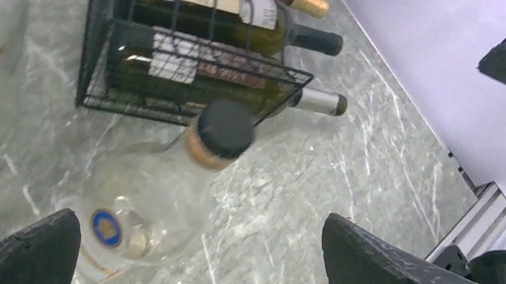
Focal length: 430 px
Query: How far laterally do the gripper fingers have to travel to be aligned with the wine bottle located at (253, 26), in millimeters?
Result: Roughly 46 mm to the right.
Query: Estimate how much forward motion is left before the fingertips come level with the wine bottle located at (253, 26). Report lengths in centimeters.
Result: About 37 cm.
